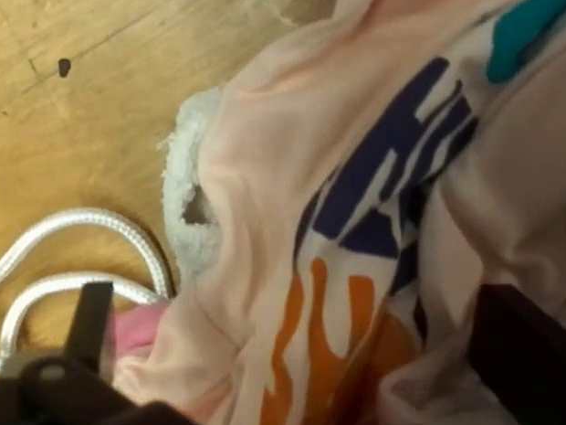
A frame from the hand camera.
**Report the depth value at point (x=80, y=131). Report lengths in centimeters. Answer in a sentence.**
In camera coordinates, point (x=80, y=131) has a depth of 22.8cm.

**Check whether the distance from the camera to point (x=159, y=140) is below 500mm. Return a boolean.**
True

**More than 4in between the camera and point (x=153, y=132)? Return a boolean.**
True

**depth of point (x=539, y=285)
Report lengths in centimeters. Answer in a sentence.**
Relative to the camera, point (x=539, y=285) sits at a depth of 18.1cm.

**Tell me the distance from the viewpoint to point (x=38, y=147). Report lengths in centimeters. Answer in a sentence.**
The range from the camera to point (x=38, y=147) is 23.0cm.

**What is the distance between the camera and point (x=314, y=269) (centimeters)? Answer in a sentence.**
Along the camera's viewing axis, point (x=314, y=269) is 18.8cm out.

